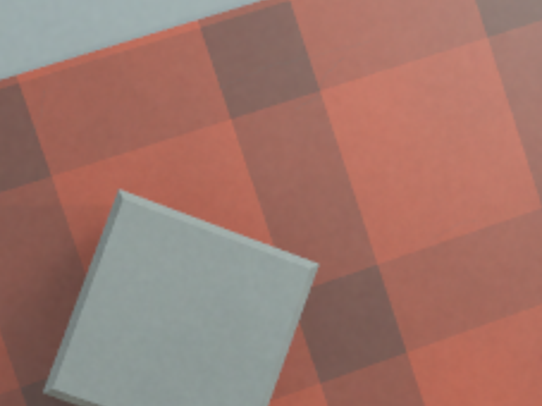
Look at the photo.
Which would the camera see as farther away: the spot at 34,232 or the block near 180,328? The spot at 34,232.
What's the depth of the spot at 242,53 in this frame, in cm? 21.6 centimeters.
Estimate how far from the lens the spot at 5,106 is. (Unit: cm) 20.9 centimeters.
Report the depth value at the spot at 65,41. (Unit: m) 0.214 meters.
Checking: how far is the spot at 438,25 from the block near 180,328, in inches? 3.7 inches.
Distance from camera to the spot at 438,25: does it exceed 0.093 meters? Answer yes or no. Yes.
